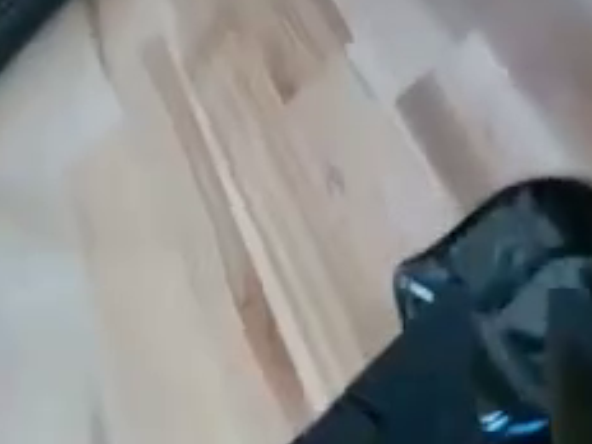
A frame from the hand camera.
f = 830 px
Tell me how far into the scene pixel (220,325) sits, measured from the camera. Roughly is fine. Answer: ~35 cm
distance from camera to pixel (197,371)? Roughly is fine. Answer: ~36 cm
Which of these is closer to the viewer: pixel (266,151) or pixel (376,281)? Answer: pixel (376,281)
